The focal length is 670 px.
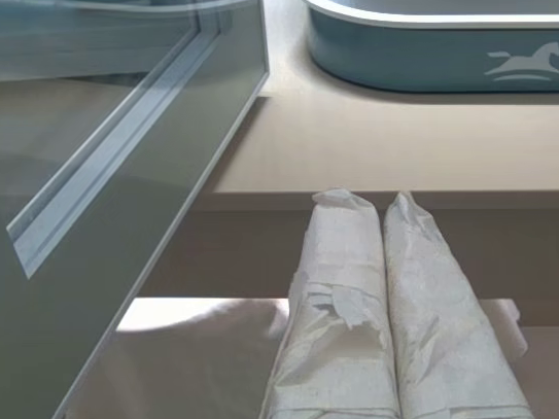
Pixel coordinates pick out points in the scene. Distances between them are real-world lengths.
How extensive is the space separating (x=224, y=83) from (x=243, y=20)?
0.055m

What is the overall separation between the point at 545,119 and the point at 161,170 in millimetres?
287

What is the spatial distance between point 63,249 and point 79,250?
0.039 feet

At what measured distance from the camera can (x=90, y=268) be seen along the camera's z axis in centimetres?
29.7

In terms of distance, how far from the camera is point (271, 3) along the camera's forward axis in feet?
2.288

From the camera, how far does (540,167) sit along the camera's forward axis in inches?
17.13

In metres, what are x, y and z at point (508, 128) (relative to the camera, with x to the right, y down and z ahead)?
(0.165, -0.058, 0.480)

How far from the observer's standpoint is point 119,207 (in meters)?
0.323

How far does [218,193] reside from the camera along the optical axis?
440 mm

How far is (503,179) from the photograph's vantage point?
1.401 ft

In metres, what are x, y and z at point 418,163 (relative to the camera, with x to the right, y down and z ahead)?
(0.094, -0.031, 0.451)

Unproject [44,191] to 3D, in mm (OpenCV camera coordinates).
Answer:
(-92, -6, 271)

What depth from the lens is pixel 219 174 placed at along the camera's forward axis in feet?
1.495

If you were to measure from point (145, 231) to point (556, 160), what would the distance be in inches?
10.76

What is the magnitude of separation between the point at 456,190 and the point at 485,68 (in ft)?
0.447

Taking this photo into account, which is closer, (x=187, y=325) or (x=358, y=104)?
(x=358, y=104)

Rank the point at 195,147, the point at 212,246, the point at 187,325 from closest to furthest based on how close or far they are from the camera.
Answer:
the point at 195,147, the point at 212,246, the point at 187,325

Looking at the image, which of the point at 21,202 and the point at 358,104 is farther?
the point at 358,104

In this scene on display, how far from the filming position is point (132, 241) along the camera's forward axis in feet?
1.098

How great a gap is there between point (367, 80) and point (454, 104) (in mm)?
73

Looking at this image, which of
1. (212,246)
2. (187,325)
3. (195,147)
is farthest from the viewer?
(187,325)

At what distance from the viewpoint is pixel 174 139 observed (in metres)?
0.381
